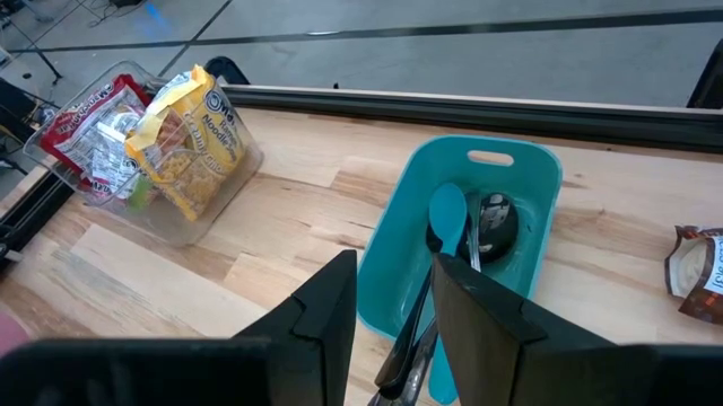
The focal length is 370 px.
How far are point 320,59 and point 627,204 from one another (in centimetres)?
211.4

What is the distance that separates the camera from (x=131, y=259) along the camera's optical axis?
0.422m

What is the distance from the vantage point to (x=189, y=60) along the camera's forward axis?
2808 mm

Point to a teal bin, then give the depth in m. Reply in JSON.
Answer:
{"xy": [496, 152], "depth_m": 0.267}

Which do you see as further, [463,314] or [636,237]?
[636,237]

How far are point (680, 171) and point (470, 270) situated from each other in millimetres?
272

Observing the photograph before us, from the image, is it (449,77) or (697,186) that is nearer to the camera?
(697,186)

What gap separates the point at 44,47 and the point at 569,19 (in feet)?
17.848

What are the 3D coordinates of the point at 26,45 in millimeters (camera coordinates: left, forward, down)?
(4053, 4402, -1933)

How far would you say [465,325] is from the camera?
78mm

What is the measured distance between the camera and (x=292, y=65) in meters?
2.212

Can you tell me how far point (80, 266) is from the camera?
1.473ft

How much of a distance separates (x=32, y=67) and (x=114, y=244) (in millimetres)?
5195

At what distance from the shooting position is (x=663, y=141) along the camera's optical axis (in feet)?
0.909

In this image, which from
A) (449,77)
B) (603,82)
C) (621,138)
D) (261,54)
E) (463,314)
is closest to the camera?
(463,314)

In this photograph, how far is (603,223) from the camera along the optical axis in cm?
26.3

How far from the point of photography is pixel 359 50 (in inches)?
80.88

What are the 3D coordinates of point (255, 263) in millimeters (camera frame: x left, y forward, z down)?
(103, 355, 56)
